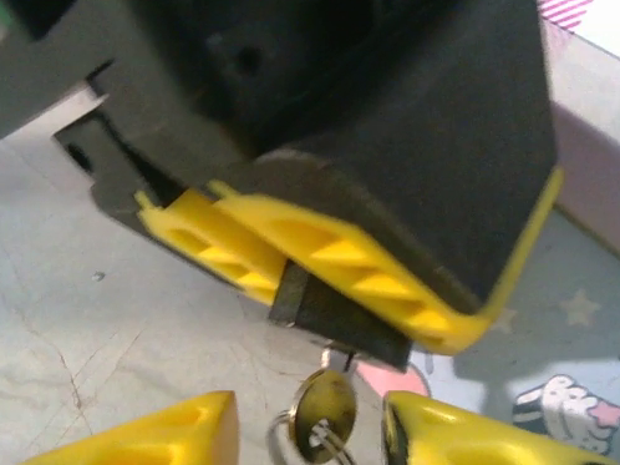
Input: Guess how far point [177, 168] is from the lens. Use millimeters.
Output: Somewhere near 60 millimeters.
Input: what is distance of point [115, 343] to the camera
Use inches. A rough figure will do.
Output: About 7 inches.
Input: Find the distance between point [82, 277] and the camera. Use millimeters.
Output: 197 millimeters, roughly.
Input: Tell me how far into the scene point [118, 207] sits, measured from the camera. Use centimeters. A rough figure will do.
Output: Depth: 9 centimeters.
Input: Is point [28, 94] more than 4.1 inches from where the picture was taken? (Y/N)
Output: N
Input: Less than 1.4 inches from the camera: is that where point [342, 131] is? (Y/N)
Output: N
